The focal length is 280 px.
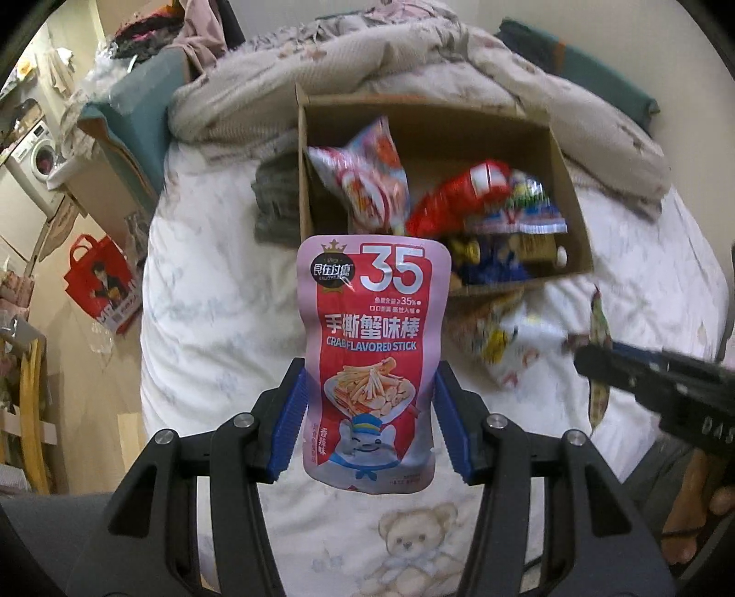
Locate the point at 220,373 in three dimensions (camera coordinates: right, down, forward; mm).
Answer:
(-151, 80, 250)

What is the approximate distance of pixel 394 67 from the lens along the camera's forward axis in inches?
16.41

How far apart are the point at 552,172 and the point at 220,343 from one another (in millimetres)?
415

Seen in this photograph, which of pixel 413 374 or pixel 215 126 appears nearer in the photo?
pixel 413 374

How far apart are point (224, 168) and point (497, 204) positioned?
1.413ft

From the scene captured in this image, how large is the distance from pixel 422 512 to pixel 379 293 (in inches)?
8.66

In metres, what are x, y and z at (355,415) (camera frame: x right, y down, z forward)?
(-0.005, 0.046, 0.101)

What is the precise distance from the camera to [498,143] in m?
0.286

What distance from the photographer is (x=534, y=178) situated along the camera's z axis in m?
0.293

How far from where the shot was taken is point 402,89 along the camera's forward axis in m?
0.434

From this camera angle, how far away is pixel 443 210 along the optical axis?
23.0 cm

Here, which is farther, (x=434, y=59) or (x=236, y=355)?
(x=434, y=59)

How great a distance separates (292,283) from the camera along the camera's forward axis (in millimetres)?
303

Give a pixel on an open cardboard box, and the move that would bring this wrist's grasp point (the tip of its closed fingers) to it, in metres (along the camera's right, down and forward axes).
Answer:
[574,257], offset (0.226, -0.076, 0.119)

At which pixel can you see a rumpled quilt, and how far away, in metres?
(459, 64), 0.500 metres

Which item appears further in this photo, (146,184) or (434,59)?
(434,59)

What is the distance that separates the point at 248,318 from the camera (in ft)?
0.915

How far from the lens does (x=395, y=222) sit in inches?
9.91

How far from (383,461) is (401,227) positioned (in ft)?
0.668

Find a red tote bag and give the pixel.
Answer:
(101, 280)
